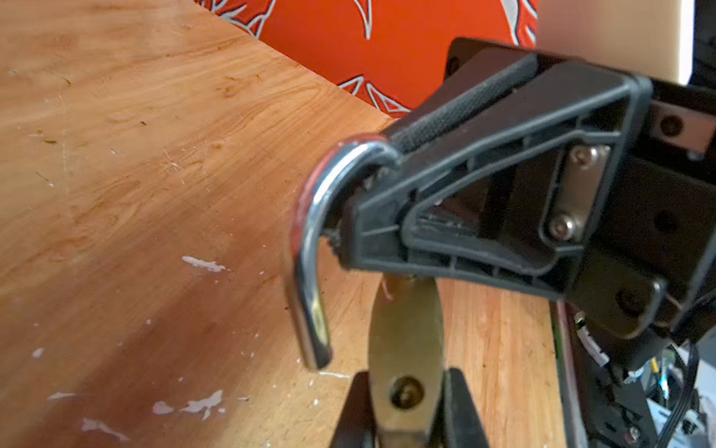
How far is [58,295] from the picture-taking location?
9.65 inches

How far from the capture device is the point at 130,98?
1.264 feet

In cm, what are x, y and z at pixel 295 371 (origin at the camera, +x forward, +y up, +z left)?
(26.1, -8.5, 3.7)

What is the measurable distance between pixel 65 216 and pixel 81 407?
12.5cm

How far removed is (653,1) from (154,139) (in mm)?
375

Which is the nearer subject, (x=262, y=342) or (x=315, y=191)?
(x=315, y=191)

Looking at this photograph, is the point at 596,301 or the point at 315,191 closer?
the point at 315,191

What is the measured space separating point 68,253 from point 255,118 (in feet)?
0.74

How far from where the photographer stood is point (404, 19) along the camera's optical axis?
57.4cm

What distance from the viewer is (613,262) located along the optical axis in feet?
0.34

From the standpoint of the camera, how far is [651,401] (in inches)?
13.76

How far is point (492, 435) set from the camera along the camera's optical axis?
0.27 metres

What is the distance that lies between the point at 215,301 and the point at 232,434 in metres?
0.08

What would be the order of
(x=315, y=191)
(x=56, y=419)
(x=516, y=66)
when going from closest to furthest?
(x=315, y=191) < (x=516, y=66) < (x=56, y=419)

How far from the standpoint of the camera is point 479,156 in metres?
0.09

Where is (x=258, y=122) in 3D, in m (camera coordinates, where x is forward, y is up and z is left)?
(0.437, 0.109, 0.110)

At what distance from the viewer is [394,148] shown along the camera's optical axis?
0.08 m

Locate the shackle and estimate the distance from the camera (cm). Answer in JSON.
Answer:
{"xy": [307, 259], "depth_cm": 6.8}
